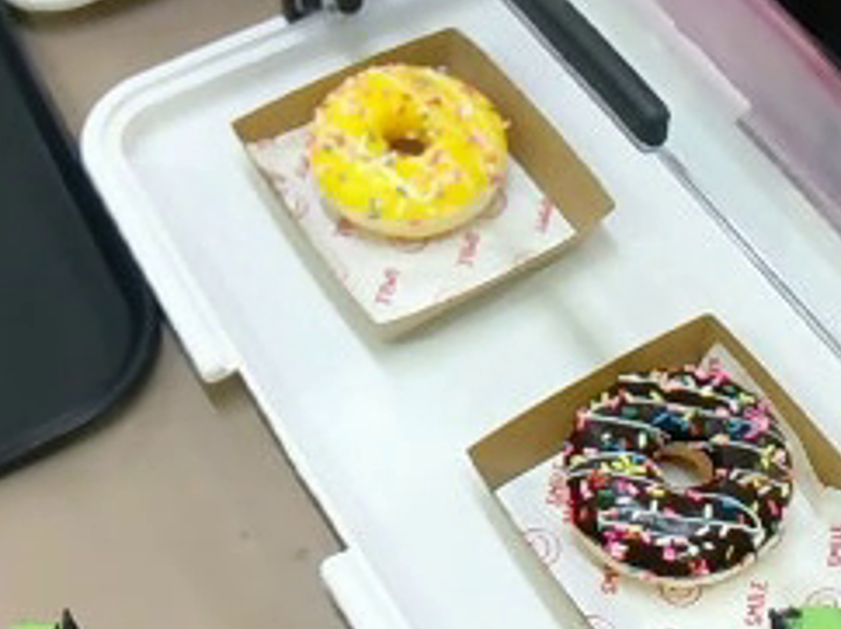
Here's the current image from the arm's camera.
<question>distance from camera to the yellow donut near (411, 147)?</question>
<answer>It's roughly 60.4 cm from the lens.</answer>
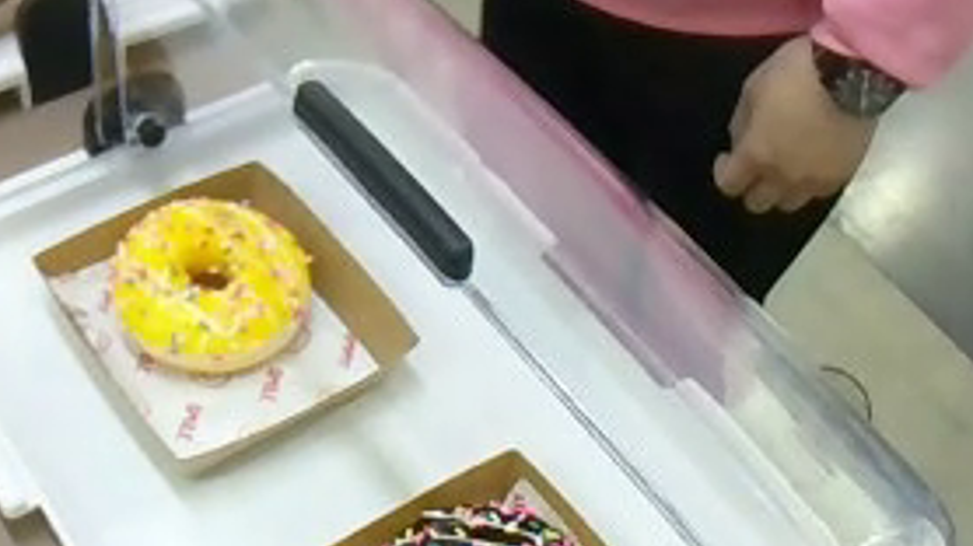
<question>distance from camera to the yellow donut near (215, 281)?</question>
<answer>It's roughly 60.5 cm from the lens.</answer>
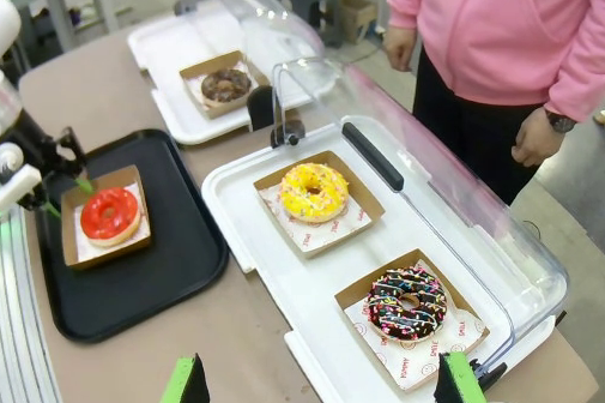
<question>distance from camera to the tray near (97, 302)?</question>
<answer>It's roughly 51.0 cm from the lens.</answer>
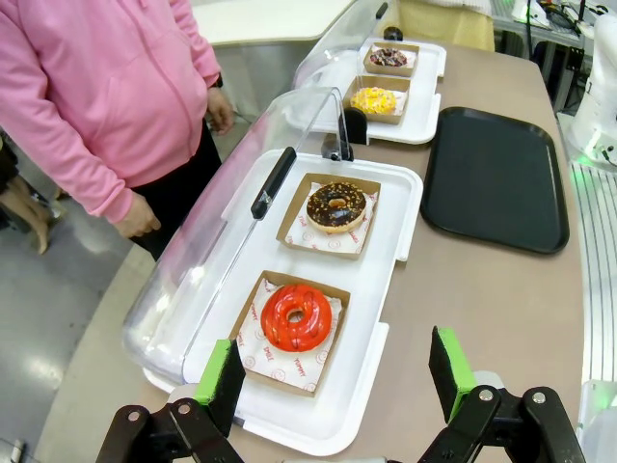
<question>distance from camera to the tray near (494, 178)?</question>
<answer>It's roughly 56.8 cm from the lens.</answer>
